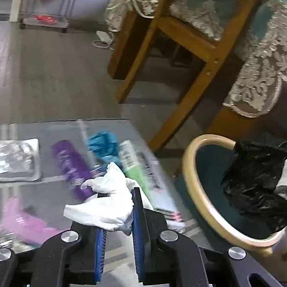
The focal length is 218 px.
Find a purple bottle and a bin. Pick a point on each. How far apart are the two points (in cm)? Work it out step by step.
Purple bottle: pixel (73, 168), depth ~ 27.1 cm
Bin: pixel (207, 205), depth ~ 28.6 cm
Gap across the image ~ 19.3 cm
Depth gap = 28.6 - 27.1 = 1.5 cm
Total distance = sqrt(gap across the image**2 + depth gap**2) = sqrt(19.3**2 + 1.5**2) = 19.4 cm
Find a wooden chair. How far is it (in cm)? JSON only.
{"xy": [192, 32], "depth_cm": 57.6}
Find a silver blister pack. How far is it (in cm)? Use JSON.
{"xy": [5, 161], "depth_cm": 26.0}
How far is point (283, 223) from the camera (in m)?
0.17
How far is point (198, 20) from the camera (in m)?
0.57
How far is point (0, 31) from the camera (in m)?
1.11
